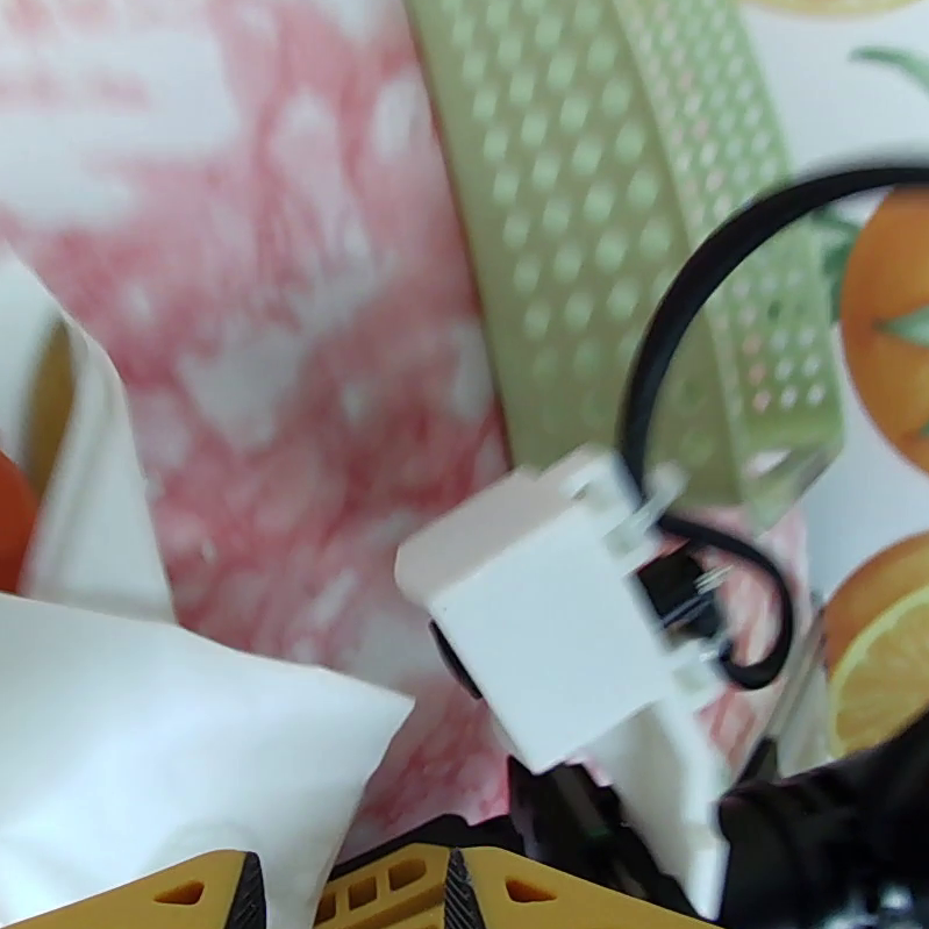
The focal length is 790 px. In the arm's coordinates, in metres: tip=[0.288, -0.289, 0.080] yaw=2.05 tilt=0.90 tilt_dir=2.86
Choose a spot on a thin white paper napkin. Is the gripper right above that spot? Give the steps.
Thin white paper napkin: at (79, 743)
Going straight down, the gripper lands at: (112, 774)
Gap right in the image ≈ -0.007 m
Gap up in the image ≈ 0.007 m
Image right, in the arm's axes = (cos(yaw), sin(yaw)) = (cos(2.05), sin(2.05)) = (-0.461, 0.887)
Image up, in the arm's axes = (-sin(yaw), cos(yaw)) = (-0.887, -0.461)
Move = gap right × image right + gap up × image up = -0.007 × (-0.461, 0.887) + 0.007 × (-0.887, -0.461) = (-0.003, -0.009) m
New position = tip + move = (0.288, -0.289) + (-0.003, -0.009) = (0.285, -0.298) m
Length of the move = √((-0.003)² + (-0.009)²) = 0.009 m
Lined up (within 0.02 m)? 0.009 < 0.02, so yes
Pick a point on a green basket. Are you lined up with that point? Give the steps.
Green basket: at (607, 115)
Going straight down, the gripper lands at: (112, 774)
Gap right in the image ≈ 0.118 m
Gap up in the image ≈ 0.168 m
Image right, in the arm's axes = (cos(yaw), sin(yaw)) = (cos(2.05), sin(2.05)) = (-0.461, 0.887)
Image up, in the arm's axes = (-sin(yaw), cos(yaw)) = (-0.887, -0.461)
Move = gap right × image right + gap up × image up = 0.118 × (-0.461, 0.887) + 0.168 × (-0.887, -0.461) = (-0.203, 0.027) m
New position = tip + move = (0.288, -0.289) + (-0.203, 0.027) = (0.085, -0.262) m
Length of the move = √((-0.203)² + 0.027²) = 0.205 m
Lined up (within 0.02 m)? 0.205 ≥ 0.02, so no
